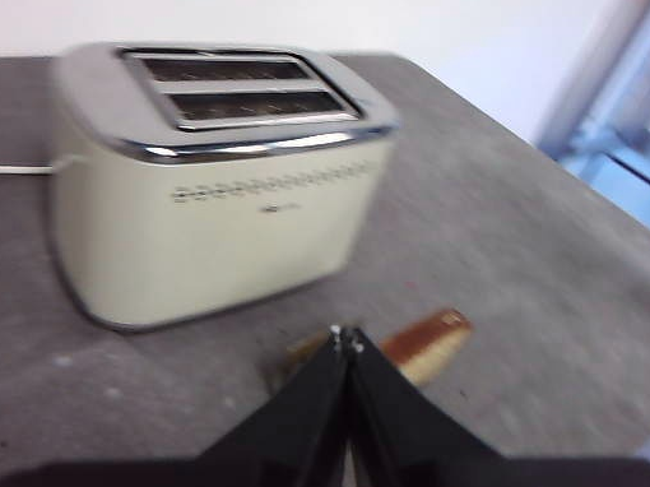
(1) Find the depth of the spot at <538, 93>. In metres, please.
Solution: 1.596 m or so.
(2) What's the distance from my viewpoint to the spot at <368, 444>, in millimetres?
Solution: About 95 mm.
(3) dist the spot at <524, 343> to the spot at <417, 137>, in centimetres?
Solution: I'd say 39.7 cm.
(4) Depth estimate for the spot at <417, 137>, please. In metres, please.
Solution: Roughly 0.868 m from the viewpoint.
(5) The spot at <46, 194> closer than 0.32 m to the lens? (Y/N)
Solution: N.
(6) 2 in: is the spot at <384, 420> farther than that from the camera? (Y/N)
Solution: Y.
